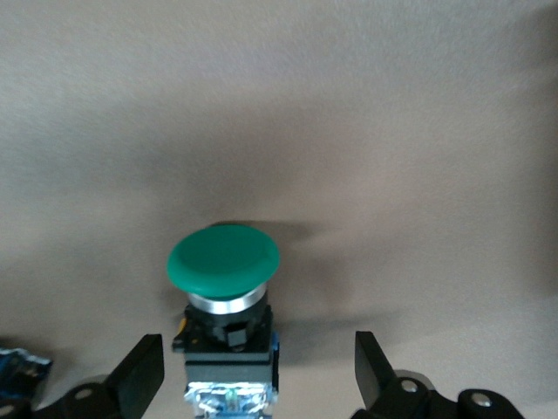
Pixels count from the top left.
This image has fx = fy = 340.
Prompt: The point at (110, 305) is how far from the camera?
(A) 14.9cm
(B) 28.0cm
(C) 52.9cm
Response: (A) 14.9cm

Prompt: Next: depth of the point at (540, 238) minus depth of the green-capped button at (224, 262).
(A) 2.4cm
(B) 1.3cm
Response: (A) 2.4cm

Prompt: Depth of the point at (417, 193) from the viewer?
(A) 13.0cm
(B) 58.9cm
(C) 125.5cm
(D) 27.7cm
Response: (A) 13.0cm

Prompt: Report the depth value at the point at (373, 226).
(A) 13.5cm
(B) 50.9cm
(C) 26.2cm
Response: (A) 13.5cm

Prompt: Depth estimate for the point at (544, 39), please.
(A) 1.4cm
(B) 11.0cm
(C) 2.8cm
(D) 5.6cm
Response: (B) 11.0cm

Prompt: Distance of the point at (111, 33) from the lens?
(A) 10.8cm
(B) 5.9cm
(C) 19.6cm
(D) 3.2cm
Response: (A) 10.8cm

